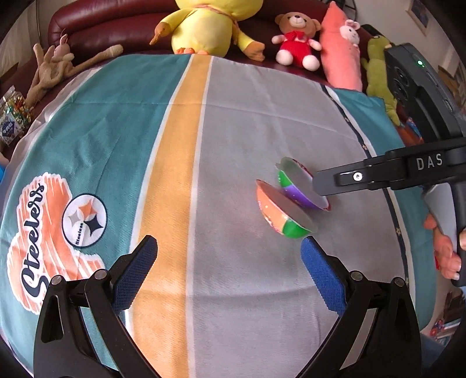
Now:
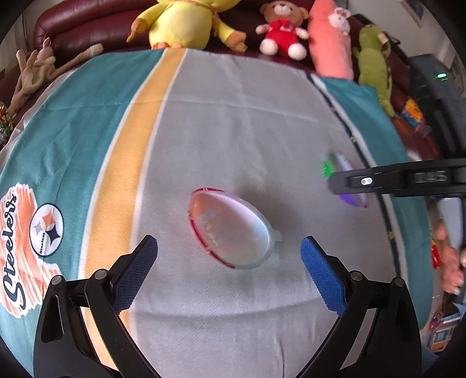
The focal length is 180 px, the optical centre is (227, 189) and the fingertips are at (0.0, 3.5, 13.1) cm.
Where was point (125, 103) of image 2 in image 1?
[164, 103]
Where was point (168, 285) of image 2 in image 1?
[226, 268]
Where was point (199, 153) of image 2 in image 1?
[242, 153]
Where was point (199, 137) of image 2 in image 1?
[240, 139]
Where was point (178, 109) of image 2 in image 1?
[217, 113]
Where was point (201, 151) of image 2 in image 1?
[244, 152]
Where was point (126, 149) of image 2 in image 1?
[174, 146]
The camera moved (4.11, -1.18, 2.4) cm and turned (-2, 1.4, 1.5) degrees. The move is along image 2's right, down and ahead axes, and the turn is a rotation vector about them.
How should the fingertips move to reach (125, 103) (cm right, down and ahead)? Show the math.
Same point in image 1: (164, 103)
Lens distortion: too large to triangulate
Estimated depth ≈ 20.6 cm
Right of the camera ≈ -14.7 cm
Down from the camera ≈ -12.4 cm
From the fingertips = (right, down, depth) - fingertips = (-14.7, -12.4, 20.6) - (0.0, 3.5, 13.1) = (-14.7, -15.9, 7.5) cm
Between the fingers? no
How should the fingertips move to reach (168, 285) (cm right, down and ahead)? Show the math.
Same point in image 1: (226, 268)
Lens distortion: too large to triangulate
Estimated depth ≈ 11.5 cm
Right of the camera ≈ -4.4 cm
Down from the camera ≈ 7.2 cm
From the fingertips = (right, down, depth) - fingertips = (-4.4, 7.2, 11.5) - (0.0, 3.5, 13.1) = (-4.4, 3.7, -1.6) cm
Between the fingers? no
